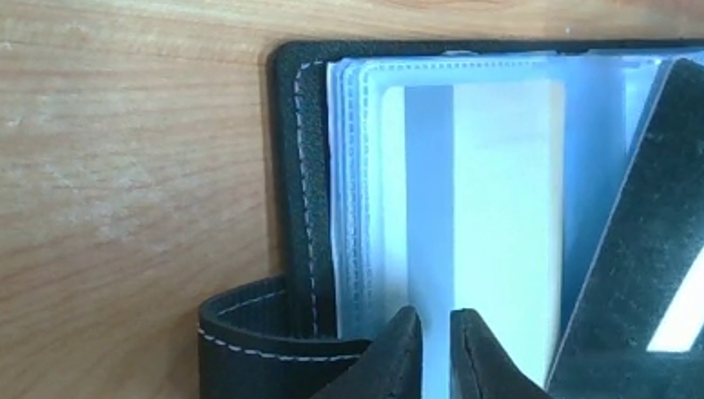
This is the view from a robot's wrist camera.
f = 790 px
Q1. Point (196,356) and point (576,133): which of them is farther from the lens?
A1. point (576,133)

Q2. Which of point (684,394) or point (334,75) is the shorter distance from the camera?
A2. point (334,75)

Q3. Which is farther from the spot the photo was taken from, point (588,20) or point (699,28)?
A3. point (699,28)

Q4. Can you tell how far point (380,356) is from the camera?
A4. 11.6 cm

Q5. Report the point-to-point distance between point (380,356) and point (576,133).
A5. 8.8 cm

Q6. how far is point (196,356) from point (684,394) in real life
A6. 12.4 cm

